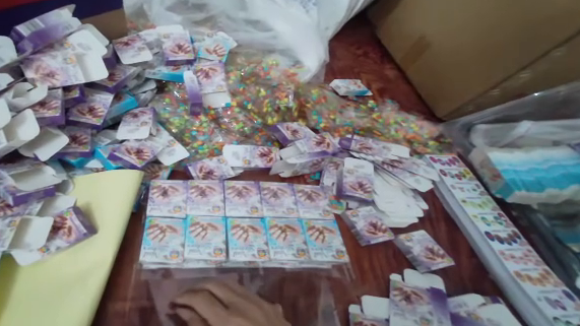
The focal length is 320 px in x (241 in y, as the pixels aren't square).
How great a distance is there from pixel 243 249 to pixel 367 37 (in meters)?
0.797

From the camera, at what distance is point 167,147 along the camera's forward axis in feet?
1.260

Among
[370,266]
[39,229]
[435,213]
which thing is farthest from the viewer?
[435,213]

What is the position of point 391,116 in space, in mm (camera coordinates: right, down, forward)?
(166, -106, 624)

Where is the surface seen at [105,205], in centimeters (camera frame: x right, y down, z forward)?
(-18.7, 5.9, 29.0)

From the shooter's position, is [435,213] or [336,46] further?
[336,46]

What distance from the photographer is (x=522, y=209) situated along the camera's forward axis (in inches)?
21.29

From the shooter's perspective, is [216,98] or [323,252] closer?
[323,252]

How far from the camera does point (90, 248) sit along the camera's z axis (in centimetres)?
27.0

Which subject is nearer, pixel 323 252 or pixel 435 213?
pixel 323 252

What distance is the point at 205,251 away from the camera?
298mm

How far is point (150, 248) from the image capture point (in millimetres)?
280

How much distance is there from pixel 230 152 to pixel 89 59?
22.3 centimetres

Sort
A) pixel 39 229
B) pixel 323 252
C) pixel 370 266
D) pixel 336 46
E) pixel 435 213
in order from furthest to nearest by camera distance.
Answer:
pixel 336 46, pixel 435 213, pixel 370 266, pixel 323 252, pixel 39 229

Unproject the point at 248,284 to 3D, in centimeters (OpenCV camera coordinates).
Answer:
(-4.6, 17.7, 34.8)

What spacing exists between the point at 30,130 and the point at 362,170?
0.412 meters

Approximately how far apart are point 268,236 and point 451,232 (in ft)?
0.945

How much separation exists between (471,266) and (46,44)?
607 millimetres

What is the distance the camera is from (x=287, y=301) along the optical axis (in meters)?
0.349

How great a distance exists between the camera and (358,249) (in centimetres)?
42.6

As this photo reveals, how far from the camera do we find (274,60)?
1.789ft

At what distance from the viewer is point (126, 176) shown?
31.6 cm

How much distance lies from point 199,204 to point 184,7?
40.4cm
